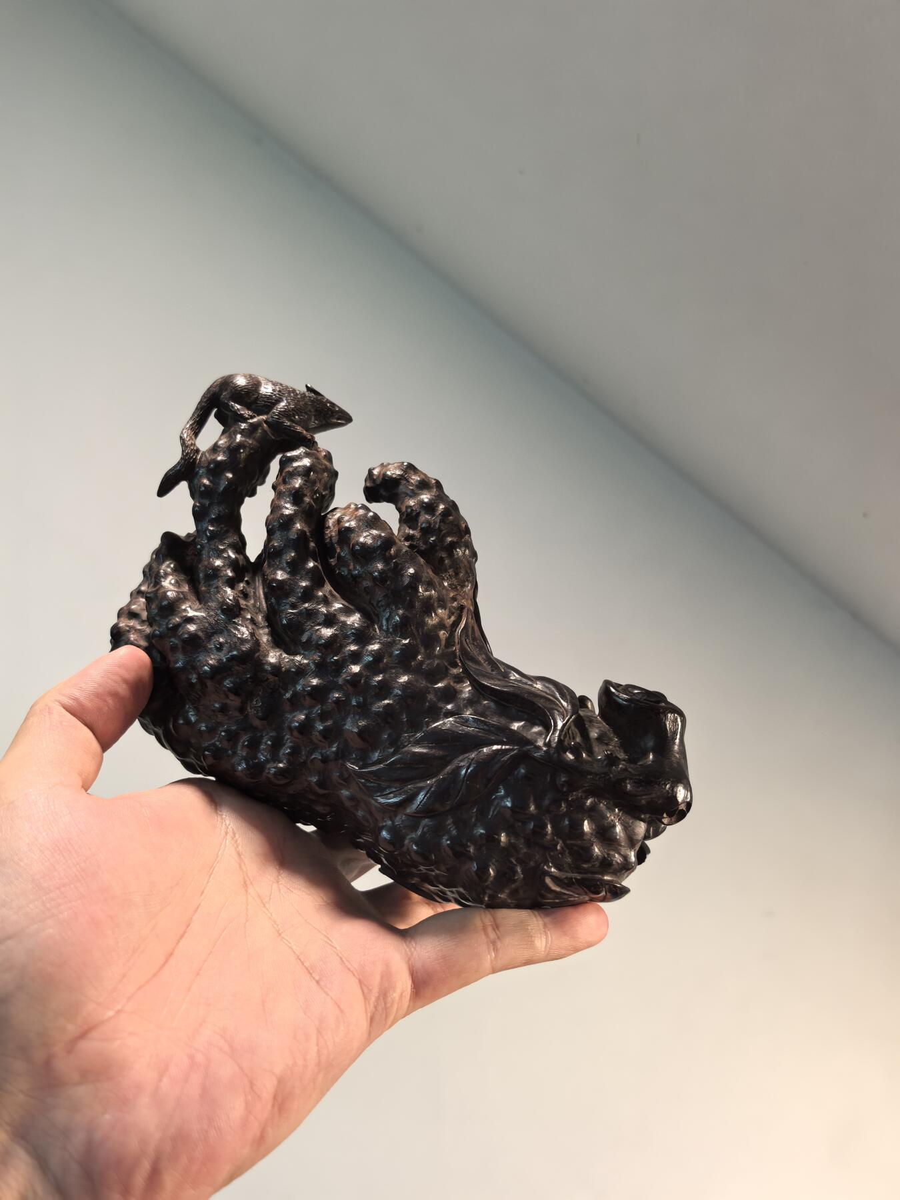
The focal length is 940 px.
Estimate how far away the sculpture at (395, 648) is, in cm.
28.0
